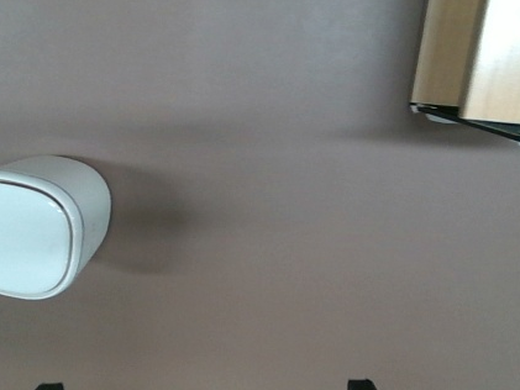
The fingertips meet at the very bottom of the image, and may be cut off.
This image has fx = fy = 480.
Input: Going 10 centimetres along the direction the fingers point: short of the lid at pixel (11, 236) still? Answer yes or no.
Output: yes
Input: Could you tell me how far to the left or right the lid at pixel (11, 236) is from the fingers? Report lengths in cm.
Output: left 21.9 centimetres
